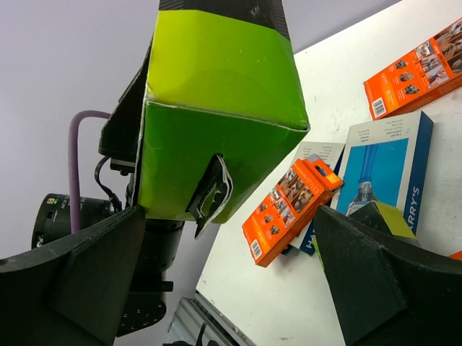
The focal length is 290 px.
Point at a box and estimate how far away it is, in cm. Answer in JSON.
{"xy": [426, 73], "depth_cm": 40.5}
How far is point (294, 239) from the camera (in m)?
0.463
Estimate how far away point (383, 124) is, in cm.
41.9
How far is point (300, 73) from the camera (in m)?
0.745
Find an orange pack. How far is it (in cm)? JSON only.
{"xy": [305, 187], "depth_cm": 45.8}
